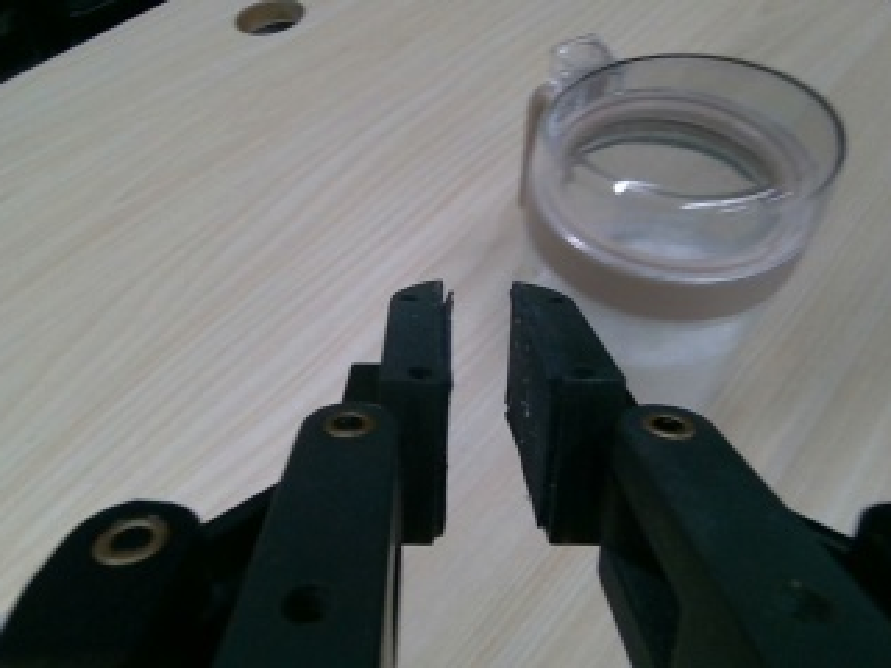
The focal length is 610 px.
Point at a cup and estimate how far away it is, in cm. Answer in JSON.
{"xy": [686, 151], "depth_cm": 19.1}
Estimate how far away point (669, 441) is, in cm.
7.1
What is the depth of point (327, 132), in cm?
34.2
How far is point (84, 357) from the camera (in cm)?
26.4
